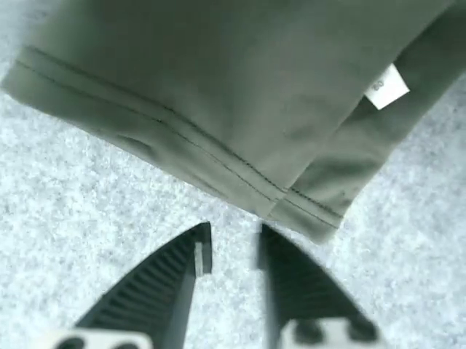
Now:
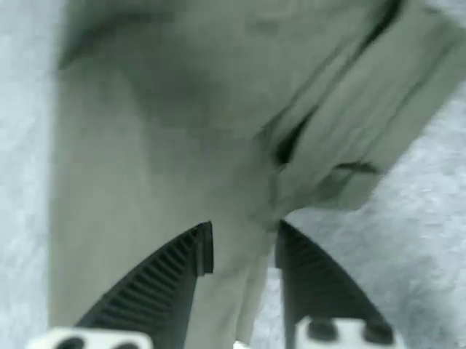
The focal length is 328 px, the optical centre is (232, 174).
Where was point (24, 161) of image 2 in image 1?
out of view
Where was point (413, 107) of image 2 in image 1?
out of view
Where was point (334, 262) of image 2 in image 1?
on the gripper
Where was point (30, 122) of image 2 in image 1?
out of view
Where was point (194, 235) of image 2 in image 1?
on the gripper
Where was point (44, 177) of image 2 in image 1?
out of view
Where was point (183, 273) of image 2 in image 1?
on the gripper
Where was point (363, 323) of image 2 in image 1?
on the gripper
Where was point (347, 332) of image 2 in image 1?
on the gripper
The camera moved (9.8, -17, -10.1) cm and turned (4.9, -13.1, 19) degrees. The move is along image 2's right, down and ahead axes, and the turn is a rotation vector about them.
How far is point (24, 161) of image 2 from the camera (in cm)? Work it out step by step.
Same point in image 1: out of view, so can't triangulate
Estimated depth: about 21.3 cm
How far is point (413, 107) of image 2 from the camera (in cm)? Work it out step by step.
Same point in image 1: out of view, so can't triangulate
Estimated depth: about 18.3 cm
